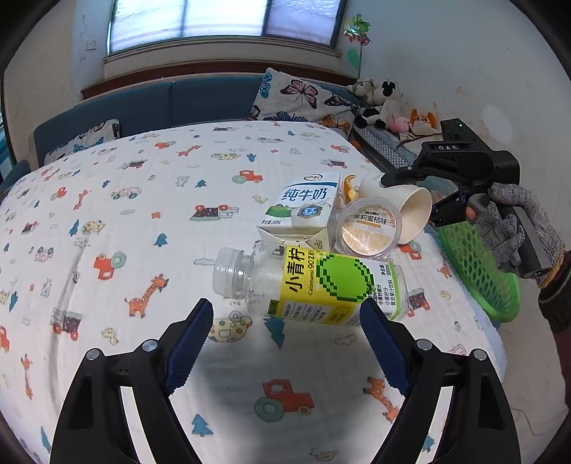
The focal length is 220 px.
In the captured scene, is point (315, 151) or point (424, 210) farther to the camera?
point (315, 151)

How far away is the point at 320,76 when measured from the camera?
1241mm

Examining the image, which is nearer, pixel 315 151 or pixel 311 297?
pixel 311 297

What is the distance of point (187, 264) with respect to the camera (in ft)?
0.663

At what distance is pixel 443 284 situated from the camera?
234 mm

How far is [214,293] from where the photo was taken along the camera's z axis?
0.617 ft

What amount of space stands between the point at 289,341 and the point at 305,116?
1139 mm

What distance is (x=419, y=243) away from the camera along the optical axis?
0.910ft

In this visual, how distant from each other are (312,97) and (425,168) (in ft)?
3.508

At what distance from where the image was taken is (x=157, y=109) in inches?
34.28

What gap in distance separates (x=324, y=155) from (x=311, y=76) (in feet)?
4.293

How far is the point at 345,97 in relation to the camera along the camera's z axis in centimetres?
112.8

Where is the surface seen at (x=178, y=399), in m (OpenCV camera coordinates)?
(-0.080, 0.119, 0.121)

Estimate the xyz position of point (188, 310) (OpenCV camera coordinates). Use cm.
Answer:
(-8.4, 5.9, 17.2)

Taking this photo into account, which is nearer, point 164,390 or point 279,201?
point 164,390

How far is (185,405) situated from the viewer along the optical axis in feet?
0.390

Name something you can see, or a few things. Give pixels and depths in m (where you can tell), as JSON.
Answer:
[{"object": "plastic tub", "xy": [371, 228], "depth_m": 0.207}, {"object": "green basket", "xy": [478, 271]}, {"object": "clear bottle", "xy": [311, 286]}, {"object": "milk carton", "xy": [303, 211], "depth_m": 0.197}, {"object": "bed", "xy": [143, 214], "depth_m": 0.235}]

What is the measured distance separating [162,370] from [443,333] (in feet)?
0.867
